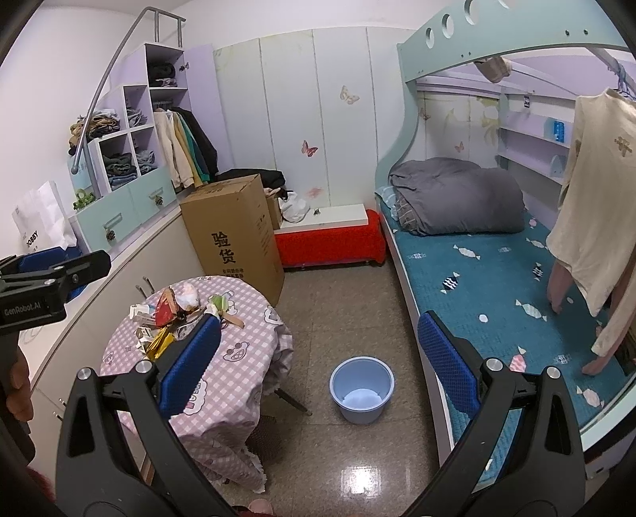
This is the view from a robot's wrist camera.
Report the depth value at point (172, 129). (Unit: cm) 125.4
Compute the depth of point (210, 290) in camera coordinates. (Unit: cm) 72.2
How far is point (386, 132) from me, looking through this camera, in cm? 168.5
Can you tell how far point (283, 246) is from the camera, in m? 1.796
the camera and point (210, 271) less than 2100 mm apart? Yes.
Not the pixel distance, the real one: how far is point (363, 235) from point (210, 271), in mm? 1090
